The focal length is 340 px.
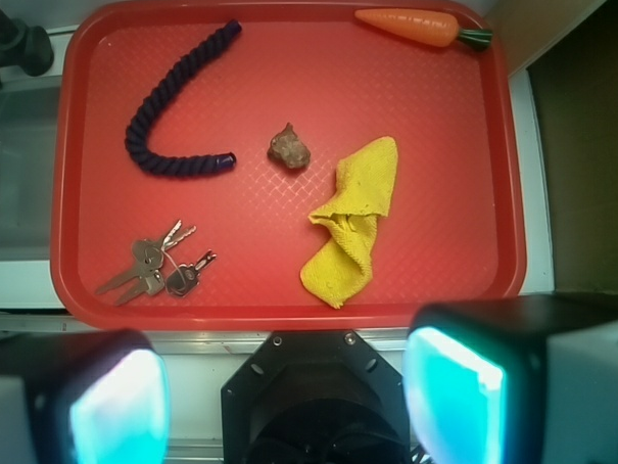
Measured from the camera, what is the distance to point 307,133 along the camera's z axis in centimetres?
31.7

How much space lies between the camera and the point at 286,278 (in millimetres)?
302

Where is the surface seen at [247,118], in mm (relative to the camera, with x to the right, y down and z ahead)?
(-57, -108, 314)

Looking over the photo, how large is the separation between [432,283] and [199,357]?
0.221 metres

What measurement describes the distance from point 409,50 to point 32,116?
38.3 cm

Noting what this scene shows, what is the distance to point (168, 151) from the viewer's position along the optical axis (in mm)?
306

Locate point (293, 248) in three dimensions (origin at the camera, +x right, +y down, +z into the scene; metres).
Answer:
(-0.014, 0.015, 0.305)

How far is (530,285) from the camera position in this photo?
324 millimetres

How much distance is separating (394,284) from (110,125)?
0.306m

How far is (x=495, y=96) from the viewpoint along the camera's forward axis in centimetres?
32.4

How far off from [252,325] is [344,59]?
10.39 inches

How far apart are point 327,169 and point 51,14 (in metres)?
0.326

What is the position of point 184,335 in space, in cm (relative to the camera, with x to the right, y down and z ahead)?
(-11.1, 9.3, 29.1)

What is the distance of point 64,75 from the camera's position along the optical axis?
29.3 cm

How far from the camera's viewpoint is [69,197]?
287 mm

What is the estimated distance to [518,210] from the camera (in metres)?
0.313

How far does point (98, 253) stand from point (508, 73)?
0.427 meters

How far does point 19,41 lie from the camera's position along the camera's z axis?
0.886ft
